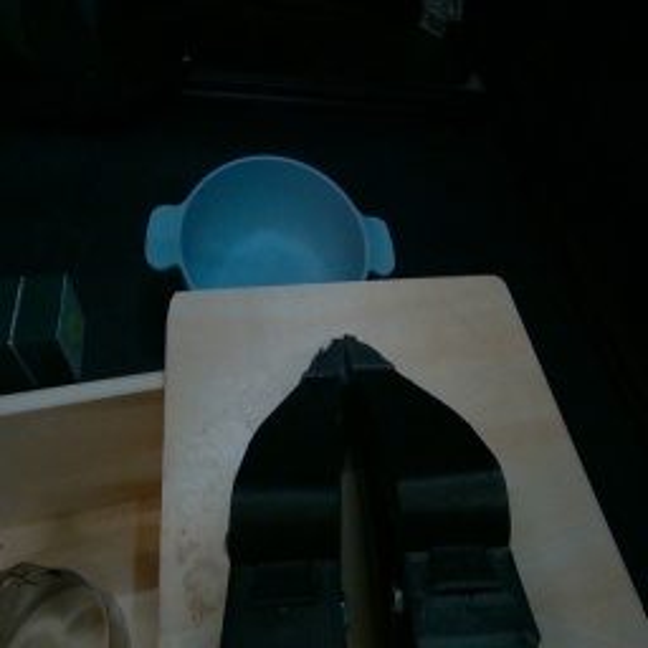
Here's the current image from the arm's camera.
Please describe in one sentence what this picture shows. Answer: In a dimly lit scene, a black gripper is positioned over a light wooden board, with a blue two-handled bowl beyond it and a wooden tray or box containing a round object to the left.
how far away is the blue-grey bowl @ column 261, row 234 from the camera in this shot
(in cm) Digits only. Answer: 31.2
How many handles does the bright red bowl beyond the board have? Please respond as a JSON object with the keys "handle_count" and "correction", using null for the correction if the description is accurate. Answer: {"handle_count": 2, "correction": "The bowl beyond the board is blue, not bright red."}
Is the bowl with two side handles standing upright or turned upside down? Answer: The bowl is standing upright with its opening facing upwards.
